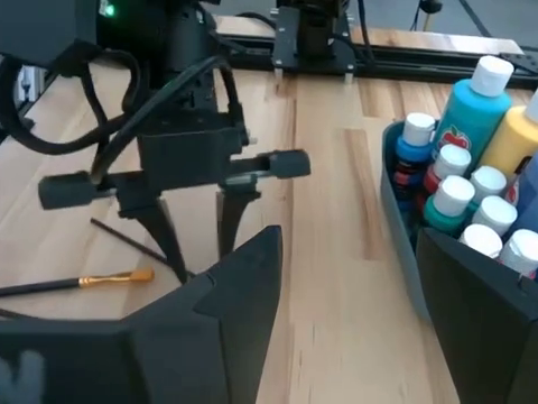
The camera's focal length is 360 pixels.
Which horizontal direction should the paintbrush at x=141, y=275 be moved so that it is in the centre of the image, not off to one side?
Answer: right
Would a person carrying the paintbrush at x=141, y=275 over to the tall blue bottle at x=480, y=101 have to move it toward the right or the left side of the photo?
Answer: right
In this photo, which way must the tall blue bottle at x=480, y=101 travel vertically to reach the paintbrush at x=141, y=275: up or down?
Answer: down
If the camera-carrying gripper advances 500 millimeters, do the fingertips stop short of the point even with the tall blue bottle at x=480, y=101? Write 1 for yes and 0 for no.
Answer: 0
